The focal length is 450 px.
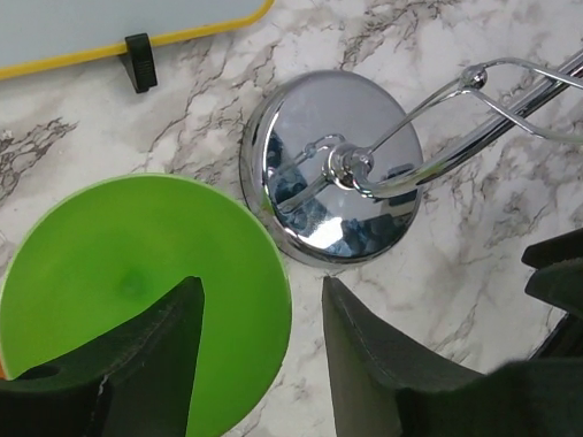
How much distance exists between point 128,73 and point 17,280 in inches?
8.00

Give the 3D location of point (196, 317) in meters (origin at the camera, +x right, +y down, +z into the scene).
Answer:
(-0.028, 0.030, 0.133)

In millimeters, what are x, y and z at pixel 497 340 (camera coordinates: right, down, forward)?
(184, 110, 401)

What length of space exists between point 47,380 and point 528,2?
0.520 m

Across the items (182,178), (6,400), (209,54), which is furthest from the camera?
(209,54)

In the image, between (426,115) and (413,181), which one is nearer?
(413,181)

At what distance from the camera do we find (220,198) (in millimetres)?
138

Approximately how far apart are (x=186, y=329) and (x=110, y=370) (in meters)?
0.047

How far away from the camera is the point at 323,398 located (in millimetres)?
330

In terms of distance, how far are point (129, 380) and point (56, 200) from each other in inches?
8.93

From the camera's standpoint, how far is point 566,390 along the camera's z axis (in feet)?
0.108

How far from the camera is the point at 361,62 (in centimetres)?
36.3

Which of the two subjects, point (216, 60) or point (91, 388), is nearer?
point (91, 388)

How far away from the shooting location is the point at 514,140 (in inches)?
16.75

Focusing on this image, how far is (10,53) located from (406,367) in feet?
0.836

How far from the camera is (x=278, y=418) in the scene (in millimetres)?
315

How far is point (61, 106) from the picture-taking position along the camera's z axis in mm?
273

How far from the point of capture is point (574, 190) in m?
0.454

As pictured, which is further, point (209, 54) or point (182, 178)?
point (209, 54)

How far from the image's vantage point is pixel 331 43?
0.353 m

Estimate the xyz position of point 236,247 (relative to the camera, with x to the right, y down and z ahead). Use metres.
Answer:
(-0.018, 0.010, 0.147)

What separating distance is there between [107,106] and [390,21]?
23.8 centimetres

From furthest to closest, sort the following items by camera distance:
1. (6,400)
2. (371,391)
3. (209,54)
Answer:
1. (209,54)
2. (371,391)
3. (6,400)
